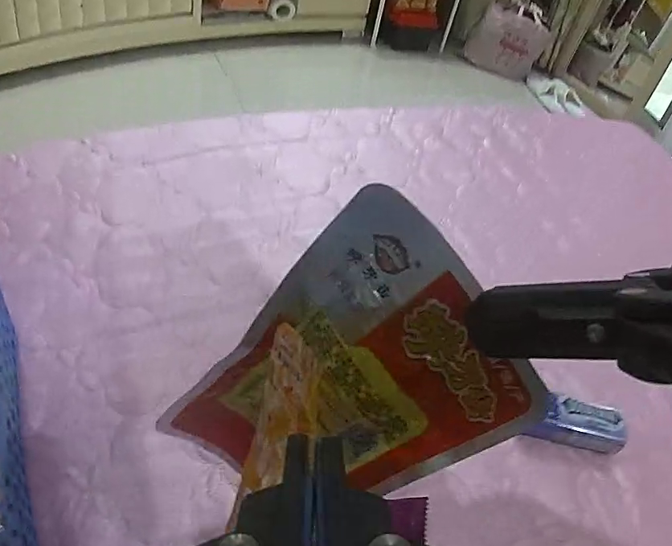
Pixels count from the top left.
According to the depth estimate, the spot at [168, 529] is 21.2 centimeters from the camera.
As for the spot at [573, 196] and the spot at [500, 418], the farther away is the spot at [573, 196].
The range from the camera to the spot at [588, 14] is 165.6 centimeters.
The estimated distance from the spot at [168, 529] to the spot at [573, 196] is 47.6 centimeters.
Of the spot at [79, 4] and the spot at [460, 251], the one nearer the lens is the spot at [460, 251].
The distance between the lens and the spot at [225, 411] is 20.0 centimeters.
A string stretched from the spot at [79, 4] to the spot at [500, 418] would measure 153.3 centimeters.
